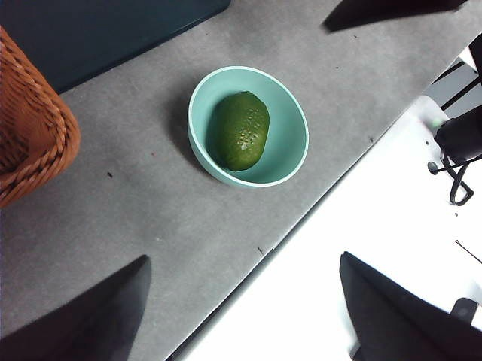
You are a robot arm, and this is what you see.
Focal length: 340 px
How far should the hand move laterally to line up with the wicker basket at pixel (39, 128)? Give it in metres. Positive means right.
-0.152

Check the wrist cam and decide if the hand goes up or down to aim at the wicker basket.
up

How much approach distance remains between the fingertips and the wicker basket? Give it in metres.
0.143

